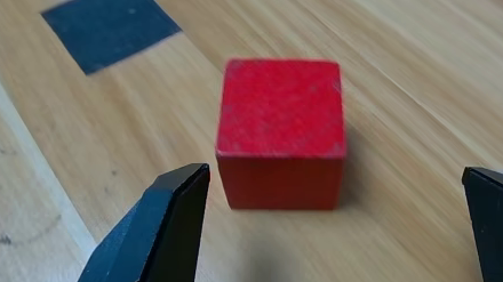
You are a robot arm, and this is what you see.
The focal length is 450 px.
Prompt: The red block @ [280, 130] less wide than 20 mm?
Response: No.

Prompt: What's the z-distance of the red block @ [280, 130] from the camera? (in mm) A rough figure will do.
Response: 137 mm from the camera.

